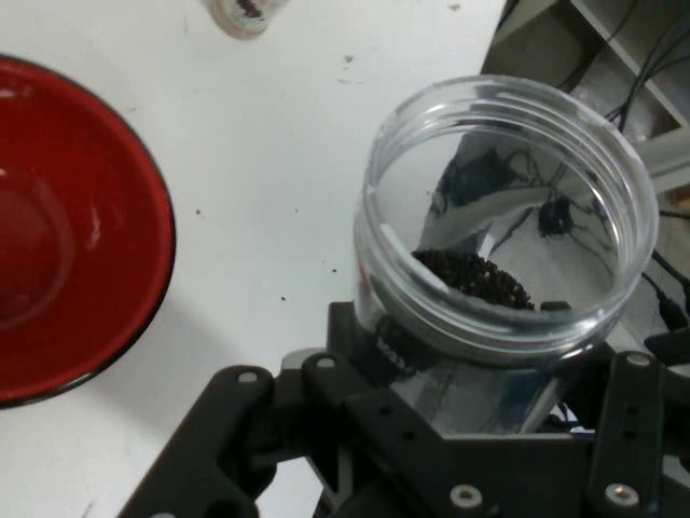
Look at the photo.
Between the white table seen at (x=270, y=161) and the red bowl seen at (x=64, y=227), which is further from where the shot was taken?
The white table.
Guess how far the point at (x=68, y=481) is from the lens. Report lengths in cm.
About 32.5 centimetres.
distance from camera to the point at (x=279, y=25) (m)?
About 0.449 metres.
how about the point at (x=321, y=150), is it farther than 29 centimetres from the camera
Yes.
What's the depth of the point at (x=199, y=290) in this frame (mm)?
About 380 millimetres.
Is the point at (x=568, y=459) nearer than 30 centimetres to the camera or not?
Yes.
